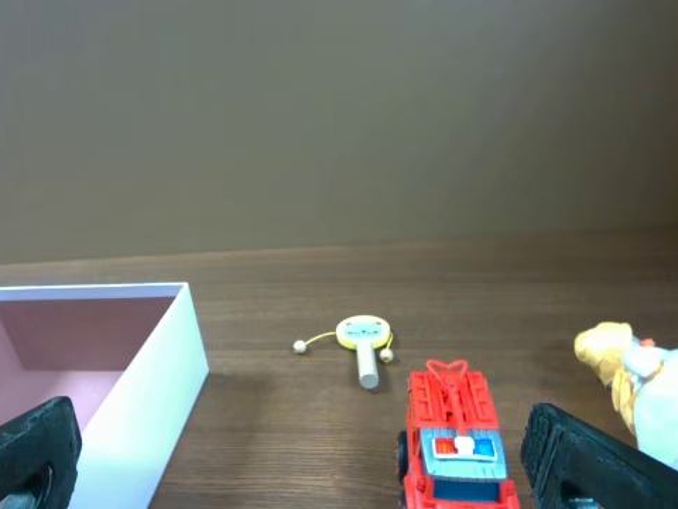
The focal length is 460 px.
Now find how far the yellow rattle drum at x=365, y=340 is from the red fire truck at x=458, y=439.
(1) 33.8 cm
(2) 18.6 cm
2
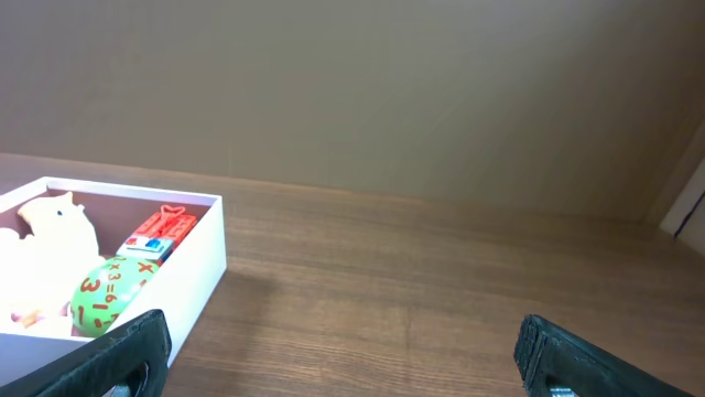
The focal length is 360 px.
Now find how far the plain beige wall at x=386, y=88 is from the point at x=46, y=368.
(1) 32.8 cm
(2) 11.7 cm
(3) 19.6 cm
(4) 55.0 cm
4
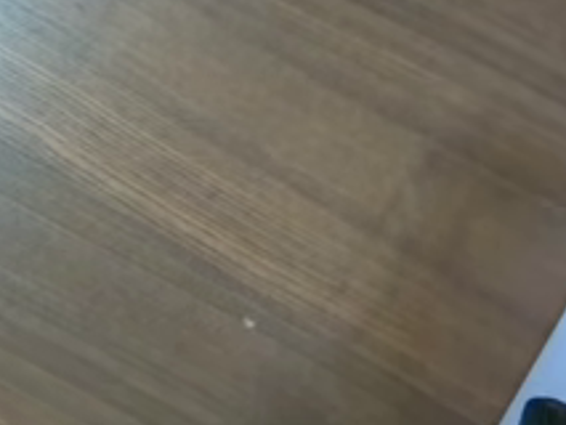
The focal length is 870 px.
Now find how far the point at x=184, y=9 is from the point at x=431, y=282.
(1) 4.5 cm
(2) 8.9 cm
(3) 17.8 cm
3
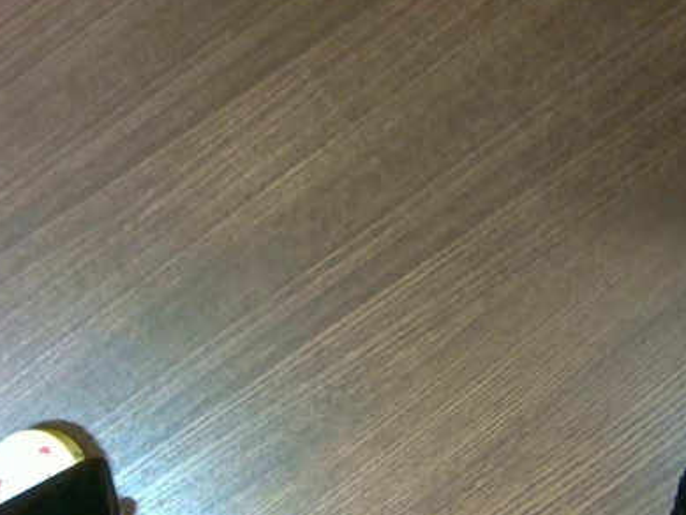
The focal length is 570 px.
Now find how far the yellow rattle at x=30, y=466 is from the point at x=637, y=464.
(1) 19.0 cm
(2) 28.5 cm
2
